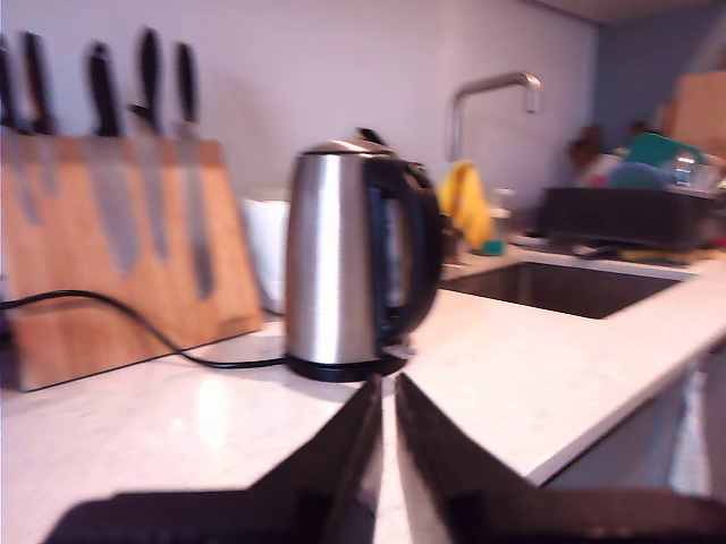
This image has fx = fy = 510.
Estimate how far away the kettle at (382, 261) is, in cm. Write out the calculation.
Physical span ~ 16.6 cm
Endpoints: (286, 261), (441, 261)
Span in the image = 441 - 286 = 155 px
Distance from the camera = focal length * physical span / span in the image = 510 * 16.6 / 155 = 54.6 cm
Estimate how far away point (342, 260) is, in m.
0.516
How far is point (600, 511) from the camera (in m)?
0.054
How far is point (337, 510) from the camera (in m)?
0.076
